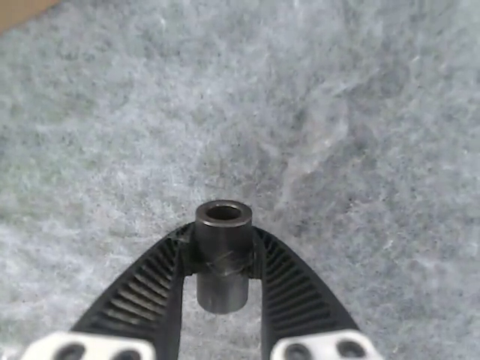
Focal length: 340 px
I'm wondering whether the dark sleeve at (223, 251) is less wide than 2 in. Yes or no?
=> Yes
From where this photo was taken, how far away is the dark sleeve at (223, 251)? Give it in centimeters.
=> 10.9 cm
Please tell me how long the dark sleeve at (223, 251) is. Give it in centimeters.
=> 3.9 cm
